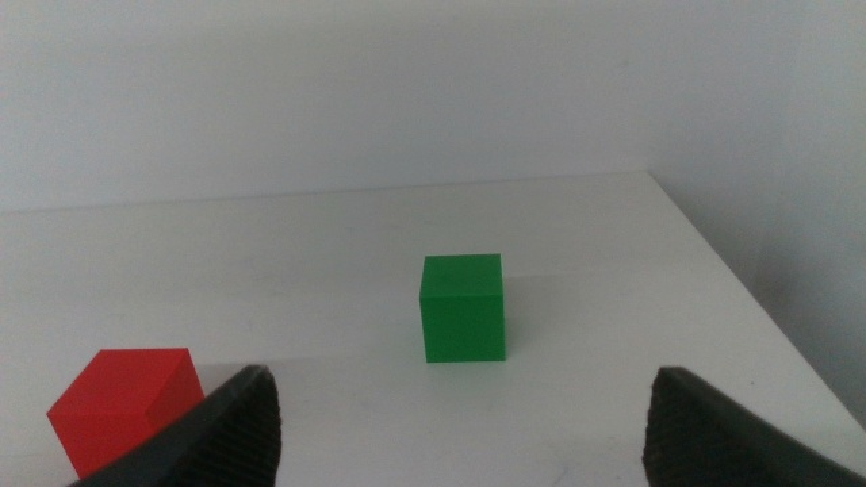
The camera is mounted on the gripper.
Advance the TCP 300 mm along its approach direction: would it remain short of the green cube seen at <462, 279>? No
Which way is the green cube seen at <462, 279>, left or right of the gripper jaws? From what I can see, right.
